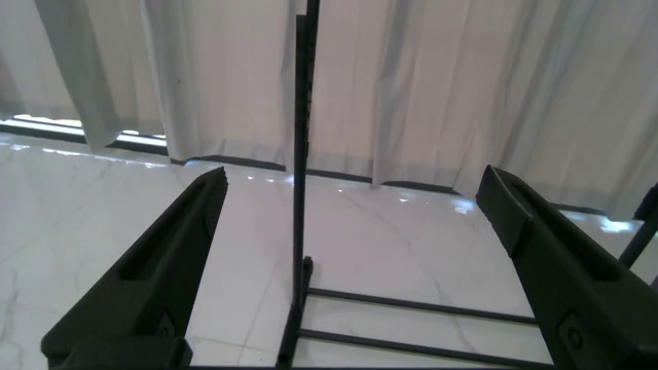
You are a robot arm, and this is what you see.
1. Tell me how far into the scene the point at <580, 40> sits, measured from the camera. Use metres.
1.15 meters
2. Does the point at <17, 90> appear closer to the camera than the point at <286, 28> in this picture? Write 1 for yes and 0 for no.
0
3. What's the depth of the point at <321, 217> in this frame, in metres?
1.31 meters
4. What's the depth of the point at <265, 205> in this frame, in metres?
1.36 meters
